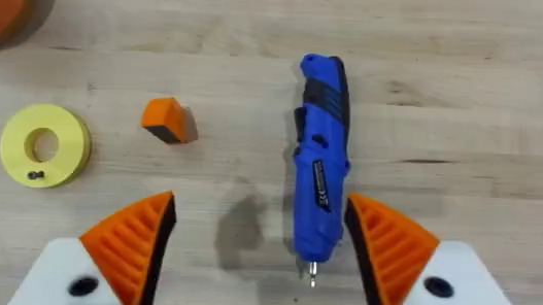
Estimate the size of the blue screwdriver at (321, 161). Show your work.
True span ≈ 19.9 cm
Edge pixels: (321, 56), (321, 262)
Span in the image = 262 − 56 = 206 px
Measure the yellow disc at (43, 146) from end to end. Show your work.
True span ≈ 9.2 cm
Edge pixels: (0, 146), (90, 146)
Span in the image = 90 − 0 = 90 px
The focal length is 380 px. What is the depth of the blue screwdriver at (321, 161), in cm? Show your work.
Distance from the camera = focal length × true span ÷ span in the image = 380 × 19.9 ÷ 206 = 36.7 cm
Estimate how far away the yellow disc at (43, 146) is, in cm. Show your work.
Distance from the camera = focal length × true span ÷ span in the image = 380 × 9.2 ÷ 90 = 38.8 cm
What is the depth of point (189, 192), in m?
0.396
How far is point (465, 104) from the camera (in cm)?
39.6
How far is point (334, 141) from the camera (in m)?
0.357
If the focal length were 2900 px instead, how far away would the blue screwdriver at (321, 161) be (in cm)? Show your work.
Distance from the camera = focal length × true span ÷ span in the image = 2900 × 19.9 ÷ 206 = 280.1 cm
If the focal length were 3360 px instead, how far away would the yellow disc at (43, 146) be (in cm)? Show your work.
Distance from the camera = focal length × true span ÷ span in the image = 3360 × 9.2 ÷ 90 = 343.5 cm
